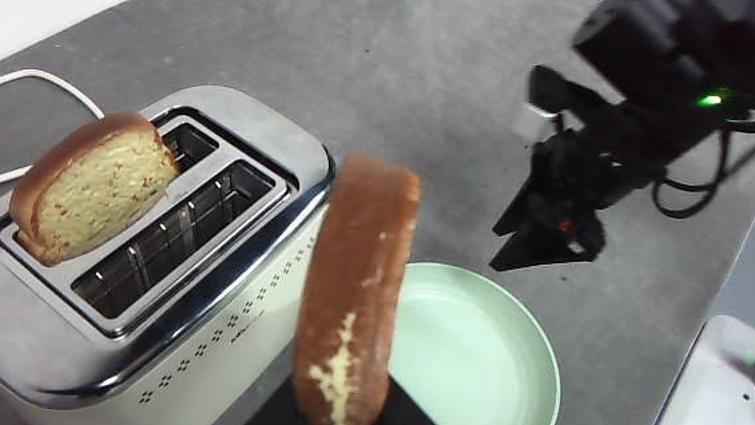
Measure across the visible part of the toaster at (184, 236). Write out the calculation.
True span ≈ 24.8 cm
Edges: (7, 396), (302, 130)
Apparent span = √((302 - 7)² + (396 - 130)²) = 397 px
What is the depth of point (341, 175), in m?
0.104
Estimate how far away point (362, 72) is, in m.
0.783
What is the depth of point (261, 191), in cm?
42.0
